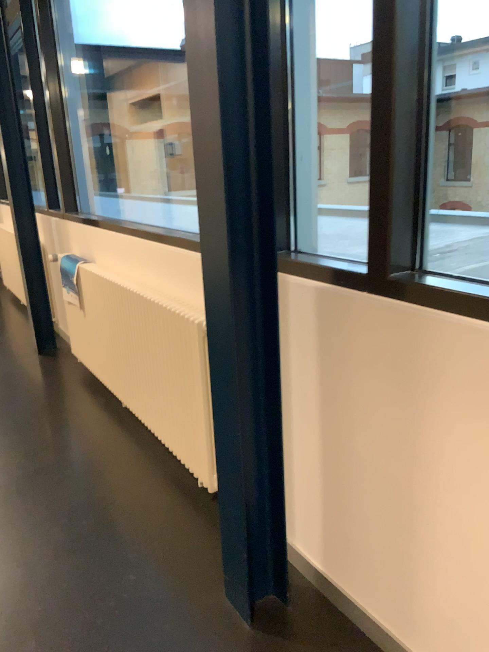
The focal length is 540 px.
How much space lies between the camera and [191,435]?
7.69 feet

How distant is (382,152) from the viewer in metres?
1.29

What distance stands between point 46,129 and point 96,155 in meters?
0.42

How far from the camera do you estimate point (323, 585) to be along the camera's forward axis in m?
1.81

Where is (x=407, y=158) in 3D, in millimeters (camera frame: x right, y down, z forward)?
(388, -381, 1286)

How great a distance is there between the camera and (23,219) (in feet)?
13.8

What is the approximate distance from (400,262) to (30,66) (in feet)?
11.5

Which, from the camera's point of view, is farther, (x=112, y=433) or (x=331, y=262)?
(x=112, y=433)

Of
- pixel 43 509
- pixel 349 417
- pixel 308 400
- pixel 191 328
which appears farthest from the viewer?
pixel 43 509

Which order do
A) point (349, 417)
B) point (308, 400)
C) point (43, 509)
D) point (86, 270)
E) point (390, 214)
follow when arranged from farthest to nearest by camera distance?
1. point (86, 270)
2. point (43, 509)
3. point (308, 400)
4. point (349, 417)
5. point (390, 214)

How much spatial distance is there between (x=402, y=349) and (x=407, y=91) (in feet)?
1.97

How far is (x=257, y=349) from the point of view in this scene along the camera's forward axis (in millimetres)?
1571

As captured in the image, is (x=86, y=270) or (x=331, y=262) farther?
(x=86, y=270)

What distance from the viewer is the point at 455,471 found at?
1255mm

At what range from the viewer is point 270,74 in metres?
1.43

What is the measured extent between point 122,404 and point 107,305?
24.3 inches

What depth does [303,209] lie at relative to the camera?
5.88 ft

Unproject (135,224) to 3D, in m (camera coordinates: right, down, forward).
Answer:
(-0.58, -0.51, 2.92)

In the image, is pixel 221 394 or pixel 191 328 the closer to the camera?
pixel 221 394

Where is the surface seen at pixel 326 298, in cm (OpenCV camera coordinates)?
(24, -6, 155)

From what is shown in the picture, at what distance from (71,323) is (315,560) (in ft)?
9.01

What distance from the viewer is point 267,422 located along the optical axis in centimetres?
165

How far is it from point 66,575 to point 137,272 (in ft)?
4.73
